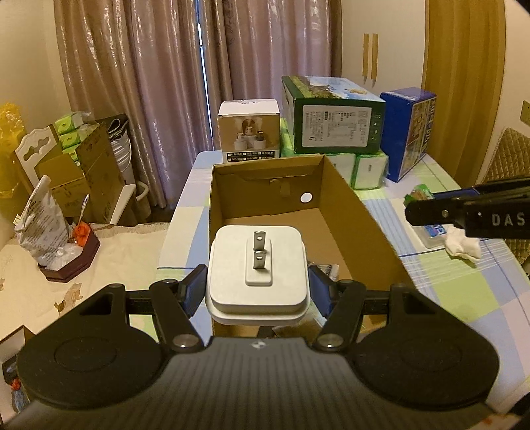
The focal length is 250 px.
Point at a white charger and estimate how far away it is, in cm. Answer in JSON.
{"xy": [258, 281], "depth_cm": 12.6}
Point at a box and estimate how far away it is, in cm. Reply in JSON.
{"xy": [409, 115], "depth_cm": 47.0}
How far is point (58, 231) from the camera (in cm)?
75.9
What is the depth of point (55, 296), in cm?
63.0
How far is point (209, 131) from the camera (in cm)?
150.3
